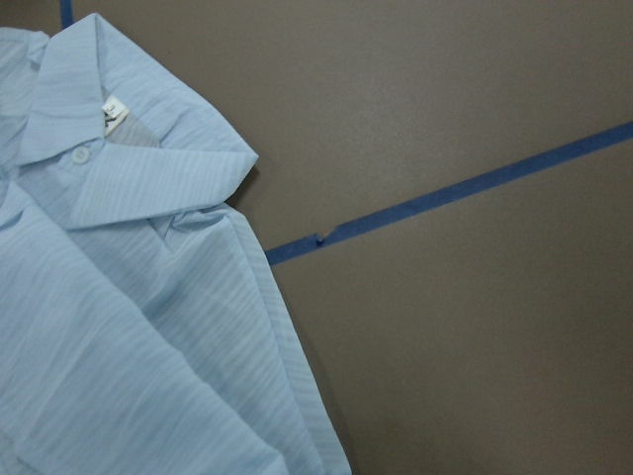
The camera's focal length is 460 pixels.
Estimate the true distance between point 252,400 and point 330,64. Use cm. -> Straight line: 21.9 cm.
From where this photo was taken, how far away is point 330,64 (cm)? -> Maybe 31.1 cm.
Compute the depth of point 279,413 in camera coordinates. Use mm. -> Its depth is about 217 mm.
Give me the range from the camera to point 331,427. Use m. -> Approximately 0.213 m.
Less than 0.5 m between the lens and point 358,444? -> Yes.
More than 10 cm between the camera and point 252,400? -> Yes.
